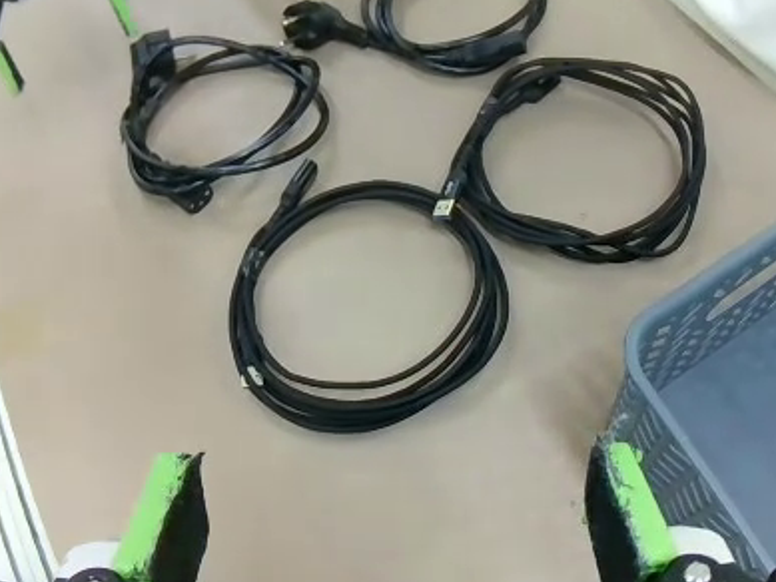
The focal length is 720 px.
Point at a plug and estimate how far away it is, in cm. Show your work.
Pixel: (310, 24)
Edges: (282, 27), (349, 22)
Span in pixels = √((349 - 282)² + (27 - 22)²) = 67 px
Actual span ≈ 5.3 cm
Distance = focal length · actual span / span in pixels = 720 · 5.3 / 67 = 57.0 cm
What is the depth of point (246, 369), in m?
0.412
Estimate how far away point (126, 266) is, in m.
0.468
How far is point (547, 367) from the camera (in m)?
0.412
